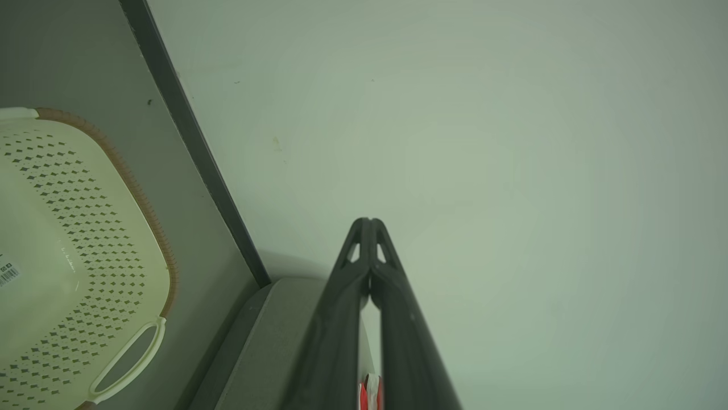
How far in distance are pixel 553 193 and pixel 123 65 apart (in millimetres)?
865

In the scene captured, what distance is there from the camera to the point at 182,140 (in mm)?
585

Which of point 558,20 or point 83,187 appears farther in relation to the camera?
point 558,20

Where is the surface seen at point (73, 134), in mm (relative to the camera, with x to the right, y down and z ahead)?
(-308, -87, 269)

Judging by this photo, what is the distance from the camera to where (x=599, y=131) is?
50.0 cm

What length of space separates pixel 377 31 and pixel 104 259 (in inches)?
21.15

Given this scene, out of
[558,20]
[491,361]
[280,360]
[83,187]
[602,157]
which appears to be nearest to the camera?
[83,187]

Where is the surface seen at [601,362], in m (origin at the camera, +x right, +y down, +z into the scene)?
(0.735, 0.454, 0.827)

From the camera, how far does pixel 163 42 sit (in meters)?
0.47

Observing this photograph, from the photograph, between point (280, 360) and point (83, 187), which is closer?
point (83, 187)

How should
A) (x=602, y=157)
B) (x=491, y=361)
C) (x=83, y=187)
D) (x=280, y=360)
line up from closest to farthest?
(x=83, y=187) < (x=602, y=157) < (x=280, y=360) < (x=491, y=361)

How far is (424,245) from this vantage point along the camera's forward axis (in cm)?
69.2

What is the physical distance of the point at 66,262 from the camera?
36.4 cm

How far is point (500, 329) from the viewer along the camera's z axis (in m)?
0.82

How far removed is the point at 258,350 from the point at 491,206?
0.63 m

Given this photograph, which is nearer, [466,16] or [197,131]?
[466,16]

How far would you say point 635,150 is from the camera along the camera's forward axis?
48.2cm

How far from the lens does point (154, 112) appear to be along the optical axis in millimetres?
519

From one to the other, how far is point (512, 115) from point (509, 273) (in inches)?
16.40

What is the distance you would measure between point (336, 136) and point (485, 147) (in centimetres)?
29.4

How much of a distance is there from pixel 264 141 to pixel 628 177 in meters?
0.72

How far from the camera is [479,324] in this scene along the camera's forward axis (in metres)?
0.84

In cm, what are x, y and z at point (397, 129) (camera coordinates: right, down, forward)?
(6.0, -17.1, 53.1)
